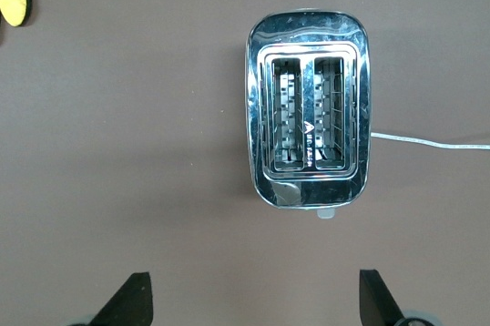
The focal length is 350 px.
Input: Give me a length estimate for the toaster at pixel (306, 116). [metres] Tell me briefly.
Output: The estimate for the length of the toaster at pixel (306, 116) is 0.244 metres.
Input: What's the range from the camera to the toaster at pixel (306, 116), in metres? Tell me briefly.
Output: From the lens, the toaster at pixel (306, 116) is about 0.442 metres away.
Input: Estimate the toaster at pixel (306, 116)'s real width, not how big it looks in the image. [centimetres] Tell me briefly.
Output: The toaster at pixel (306, 116) has a width of 15.3 centimetres.
